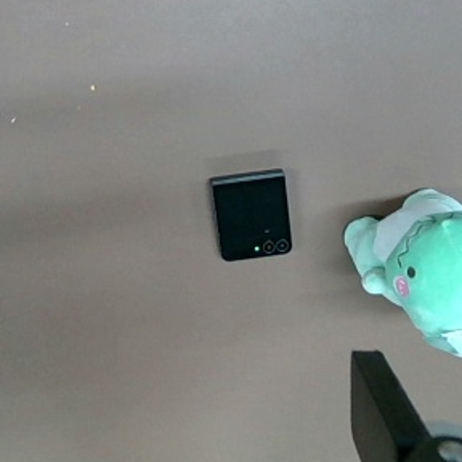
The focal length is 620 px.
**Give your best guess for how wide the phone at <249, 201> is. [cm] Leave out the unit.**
7.1

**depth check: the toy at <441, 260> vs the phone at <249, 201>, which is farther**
phone

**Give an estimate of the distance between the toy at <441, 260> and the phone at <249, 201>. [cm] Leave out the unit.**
19.8

